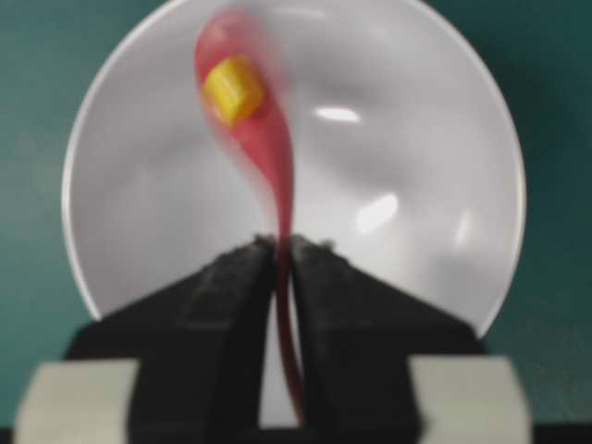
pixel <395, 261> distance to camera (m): 0.235
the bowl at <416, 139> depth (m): 0.224
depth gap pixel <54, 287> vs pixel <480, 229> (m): 0.091
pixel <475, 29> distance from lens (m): 0.247
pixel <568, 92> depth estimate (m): 0.241
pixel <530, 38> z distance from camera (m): 0.243
